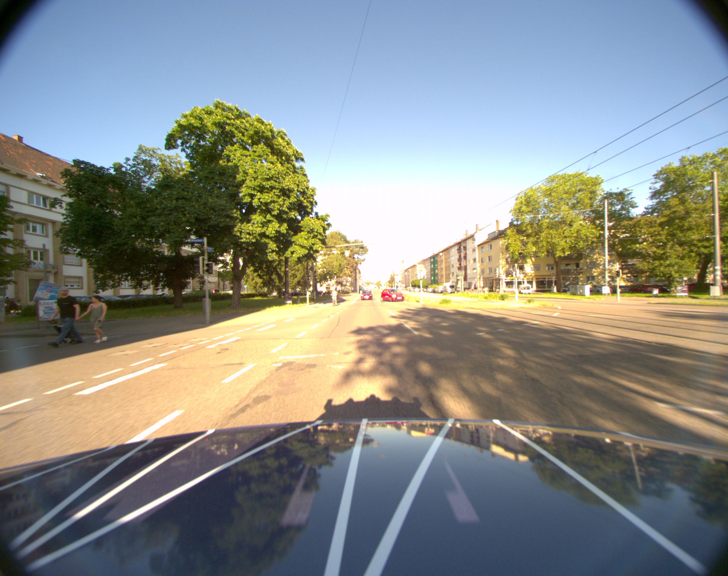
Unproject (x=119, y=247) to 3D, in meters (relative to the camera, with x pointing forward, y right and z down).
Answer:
(15.76, -15.14, -2.68)

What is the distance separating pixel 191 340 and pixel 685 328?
54.8 ft

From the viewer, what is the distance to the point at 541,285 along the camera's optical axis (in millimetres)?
58880

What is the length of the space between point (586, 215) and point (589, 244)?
859 cm

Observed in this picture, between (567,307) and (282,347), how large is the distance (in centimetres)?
1804

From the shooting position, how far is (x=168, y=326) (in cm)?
1217

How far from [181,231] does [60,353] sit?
306 inches

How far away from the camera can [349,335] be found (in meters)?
9.05

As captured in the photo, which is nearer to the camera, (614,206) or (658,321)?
(658,321)

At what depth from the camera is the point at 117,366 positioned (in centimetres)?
587

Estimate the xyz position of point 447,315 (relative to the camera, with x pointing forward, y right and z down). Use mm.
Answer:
(13853, 4434, 1331)

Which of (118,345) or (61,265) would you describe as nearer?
(118,345)

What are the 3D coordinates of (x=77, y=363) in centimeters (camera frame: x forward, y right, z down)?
(619, -698, 176)

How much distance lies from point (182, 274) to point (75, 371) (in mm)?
17905

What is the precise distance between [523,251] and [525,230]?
21.4ft

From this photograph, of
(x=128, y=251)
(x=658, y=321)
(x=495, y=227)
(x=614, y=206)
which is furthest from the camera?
(x=495, y=227)

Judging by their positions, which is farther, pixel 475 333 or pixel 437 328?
pixel 437 328

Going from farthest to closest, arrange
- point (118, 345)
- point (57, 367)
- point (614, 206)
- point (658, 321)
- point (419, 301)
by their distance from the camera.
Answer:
point (614, 206), point (419, 301), point (658, 321), point (118, 345), point (57, 367)

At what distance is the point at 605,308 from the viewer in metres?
15.6

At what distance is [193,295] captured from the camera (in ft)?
104

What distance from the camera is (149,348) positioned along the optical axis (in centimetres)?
772

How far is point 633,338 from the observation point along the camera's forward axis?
721 cm

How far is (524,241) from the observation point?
55753 mm
